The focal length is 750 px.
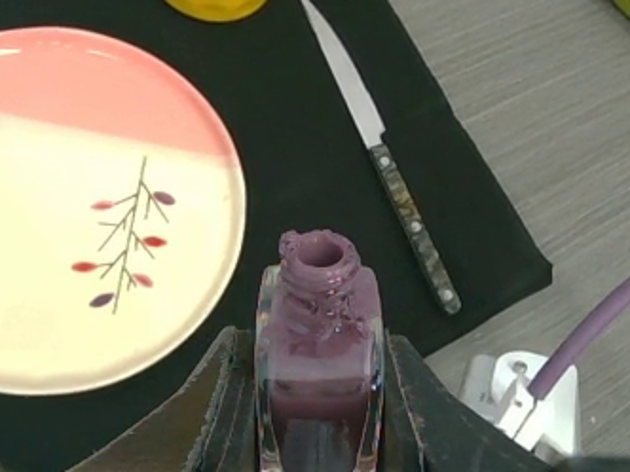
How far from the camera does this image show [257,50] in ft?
1.560

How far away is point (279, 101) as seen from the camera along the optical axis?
468 millimetres

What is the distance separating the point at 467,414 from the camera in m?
0.098

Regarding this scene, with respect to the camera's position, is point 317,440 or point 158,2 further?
point 158,2

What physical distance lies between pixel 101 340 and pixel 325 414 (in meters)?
0.300

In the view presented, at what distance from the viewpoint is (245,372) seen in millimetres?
120

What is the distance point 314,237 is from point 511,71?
445 millimetres

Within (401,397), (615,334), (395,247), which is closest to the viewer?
(401,397)

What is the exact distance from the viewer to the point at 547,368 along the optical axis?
27.5 cm

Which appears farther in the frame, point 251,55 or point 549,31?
point 549,31

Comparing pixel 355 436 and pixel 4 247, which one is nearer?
pixel 355 436

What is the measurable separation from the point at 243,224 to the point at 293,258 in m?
0.314

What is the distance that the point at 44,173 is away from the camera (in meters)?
0.415

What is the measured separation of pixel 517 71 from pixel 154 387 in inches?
13.01

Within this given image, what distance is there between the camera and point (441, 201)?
47.1 centimetres

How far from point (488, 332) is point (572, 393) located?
6.98 inches

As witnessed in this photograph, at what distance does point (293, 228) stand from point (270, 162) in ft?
0.144

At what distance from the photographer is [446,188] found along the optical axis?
1.559 ft

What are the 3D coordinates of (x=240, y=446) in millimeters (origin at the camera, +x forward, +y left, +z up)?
(98, 10, -28)

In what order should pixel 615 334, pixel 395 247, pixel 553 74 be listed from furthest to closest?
pixel 553 74
pixel 615 334
pixel 395 247

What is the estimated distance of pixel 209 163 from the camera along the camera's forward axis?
436 millimetres

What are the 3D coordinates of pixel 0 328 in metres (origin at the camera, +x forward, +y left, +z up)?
(0.383, 0.161, -0.048)

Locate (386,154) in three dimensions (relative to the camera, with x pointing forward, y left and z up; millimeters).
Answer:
(468, -45, 51)
